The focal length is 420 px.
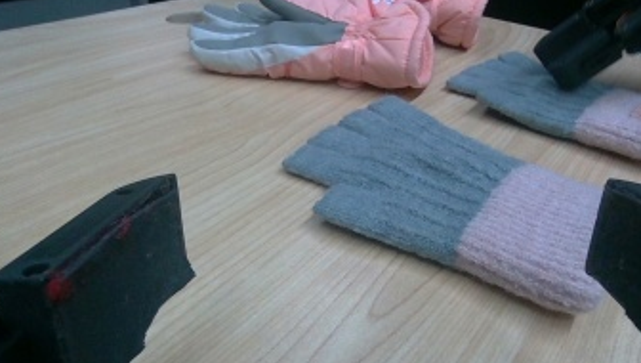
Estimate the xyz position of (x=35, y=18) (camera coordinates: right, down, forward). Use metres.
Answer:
(-0.932, -0.536, 1.406)

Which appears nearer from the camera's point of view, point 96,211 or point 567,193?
point 96,211

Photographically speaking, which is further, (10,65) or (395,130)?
(10,65)

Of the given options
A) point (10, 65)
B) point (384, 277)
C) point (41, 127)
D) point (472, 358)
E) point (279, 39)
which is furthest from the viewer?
point (10, 65)

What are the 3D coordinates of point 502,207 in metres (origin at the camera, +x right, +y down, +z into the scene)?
(0.079, 0.011, 0.176)

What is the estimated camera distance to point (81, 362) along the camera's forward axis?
0.209 feet

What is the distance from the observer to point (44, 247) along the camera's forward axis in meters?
0.066

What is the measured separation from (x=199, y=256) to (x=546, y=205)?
0.151m

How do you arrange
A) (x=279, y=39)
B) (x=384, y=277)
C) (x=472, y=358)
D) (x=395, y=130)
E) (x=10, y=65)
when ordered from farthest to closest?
(x=10, y=65), (x=279, y=39), (x=395, y=130), (x=384, y=277), (x=472, y=358)

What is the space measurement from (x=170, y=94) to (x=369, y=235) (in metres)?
0.202

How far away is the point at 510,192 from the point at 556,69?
140 millimetres

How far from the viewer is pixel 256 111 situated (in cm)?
28.5

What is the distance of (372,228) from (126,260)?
118 mm

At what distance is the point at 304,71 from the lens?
1.028ft

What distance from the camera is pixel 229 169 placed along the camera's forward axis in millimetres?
231

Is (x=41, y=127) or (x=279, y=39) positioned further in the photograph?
(x=279, y=39)

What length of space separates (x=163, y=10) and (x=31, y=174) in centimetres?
34.0

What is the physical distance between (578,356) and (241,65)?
0.281 m

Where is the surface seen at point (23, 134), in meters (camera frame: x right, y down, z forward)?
(-0.180, -0.028, 0.262)

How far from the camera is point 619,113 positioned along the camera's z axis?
0.250 m

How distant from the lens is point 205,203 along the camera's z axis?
20.7cm

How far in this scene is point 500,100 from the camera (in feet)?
0.913

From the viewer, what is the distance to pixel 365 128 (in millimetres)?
242
